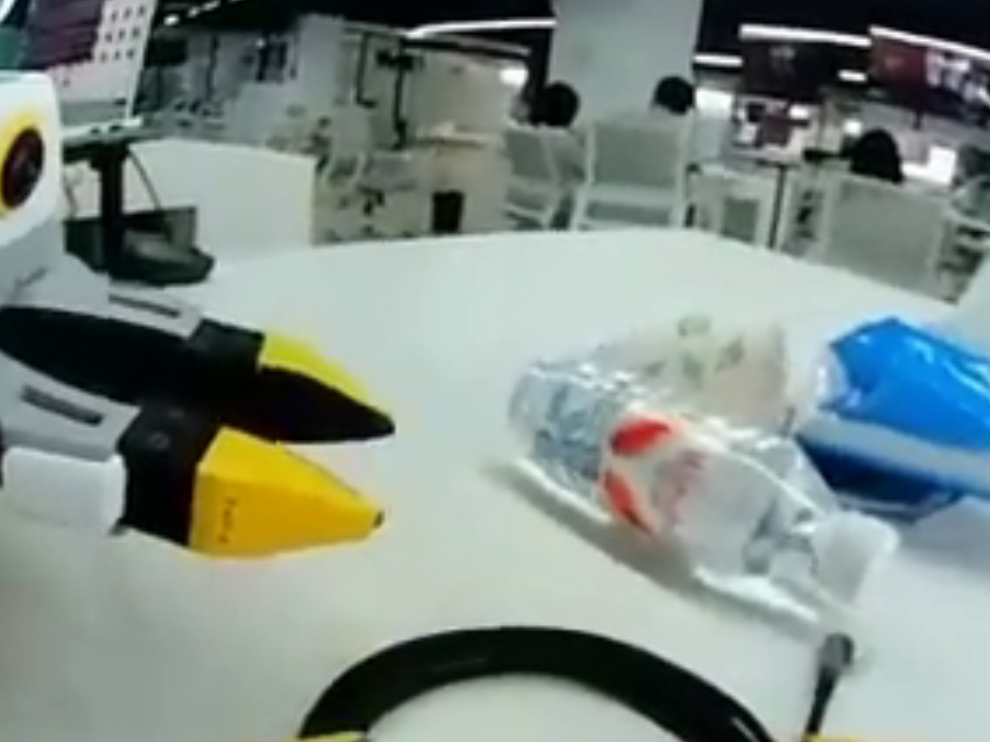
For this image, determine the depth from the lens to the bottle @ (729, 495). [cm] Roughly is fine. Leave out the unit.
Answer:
27
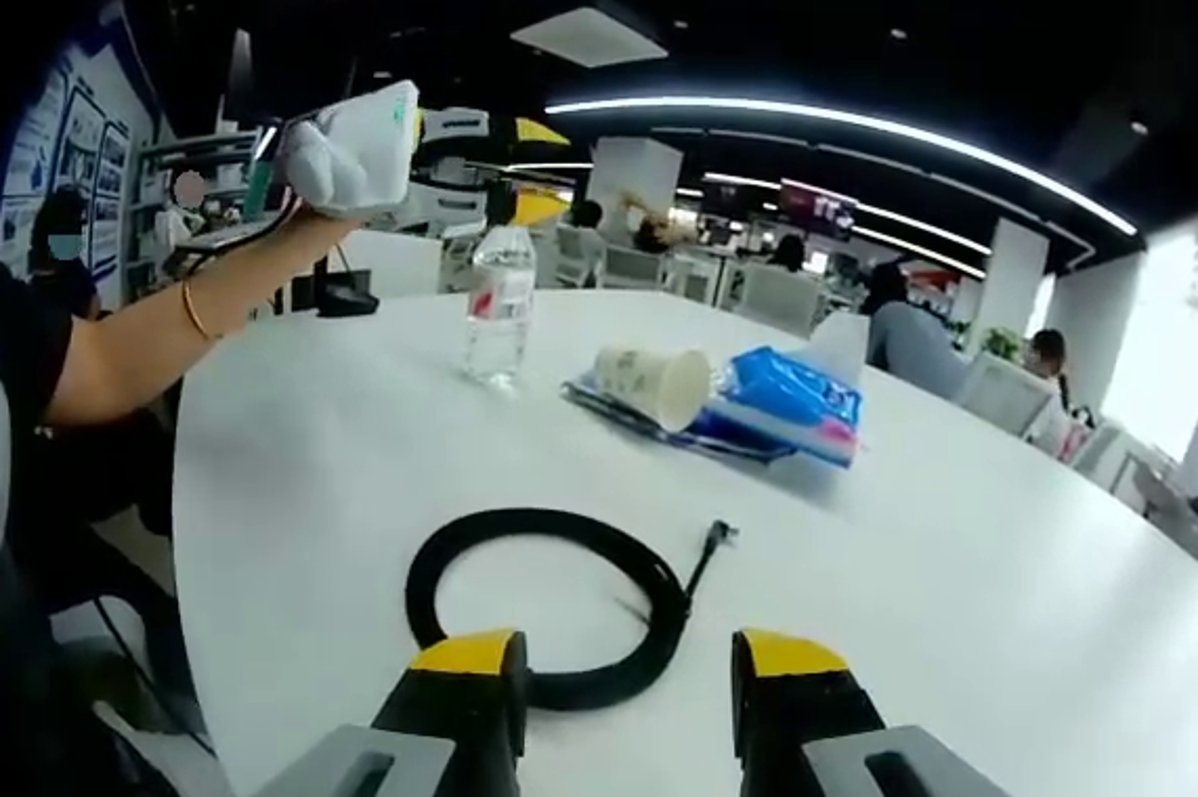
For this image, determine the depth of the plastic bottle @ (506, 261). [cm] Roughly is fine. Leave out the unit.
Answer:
37
